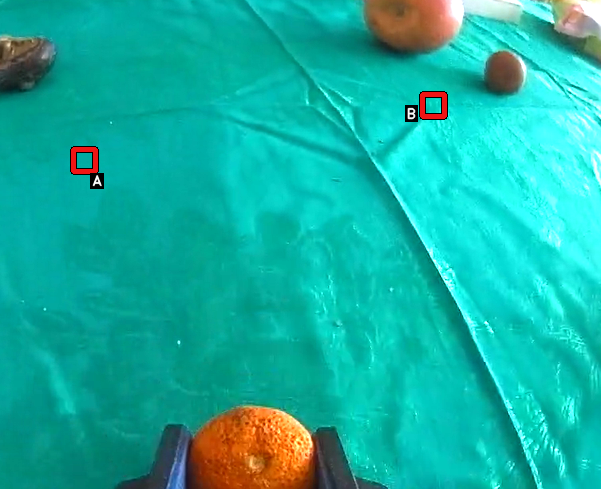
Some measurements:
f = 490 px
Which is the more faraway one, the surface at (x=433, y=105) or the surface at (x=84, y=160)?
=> Farther: the surface at (x=433, y=105)
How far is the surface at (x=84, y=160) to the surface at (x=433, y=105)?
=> It comes to 194mm.
